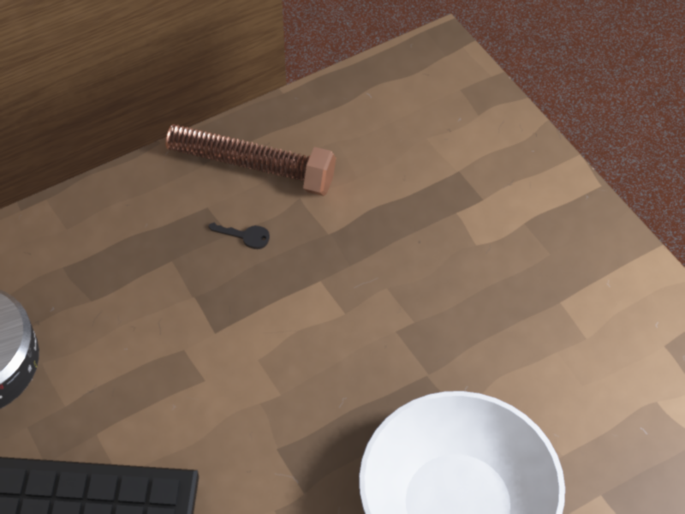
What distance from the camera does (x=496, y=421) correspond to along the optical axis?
749 mm

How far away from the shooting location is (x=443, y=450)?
2.480 ft

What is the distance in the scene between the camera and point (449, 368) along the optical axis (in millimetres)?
796

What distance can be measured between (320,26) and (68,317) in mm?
1473

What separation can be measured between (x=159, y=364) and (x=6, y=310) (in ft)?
0.345

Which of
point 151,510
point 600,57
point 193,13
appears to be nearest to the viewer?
point 151,510

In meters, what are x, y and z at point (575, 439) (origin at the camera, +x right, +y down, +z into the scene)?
(0.149, 0.117, 0.767)

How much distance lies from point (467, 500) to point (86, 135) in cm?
76.6

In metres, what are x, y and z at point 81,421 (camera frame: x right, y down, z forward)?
(-0.168, 0.106, 0.773)

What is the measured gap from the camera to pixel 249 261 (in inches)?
33.25

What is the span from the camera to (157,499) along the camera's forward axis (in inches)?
28.53

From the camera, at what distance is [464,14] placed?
2228mm

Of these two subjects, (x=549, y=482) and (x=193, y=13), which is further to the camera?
(x=193, y=13)

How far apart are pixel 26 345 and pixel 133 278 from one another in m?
0.098

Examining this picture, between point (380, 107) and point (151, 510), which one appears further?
point (380, 107)

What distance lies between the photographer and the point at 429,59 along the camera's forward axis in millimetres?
957

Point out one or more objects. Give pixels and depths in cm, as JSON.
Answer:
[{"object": "bolt", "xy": [257, 157], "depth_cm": 87.1}]

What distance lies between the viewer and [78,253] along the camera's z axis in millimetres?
848
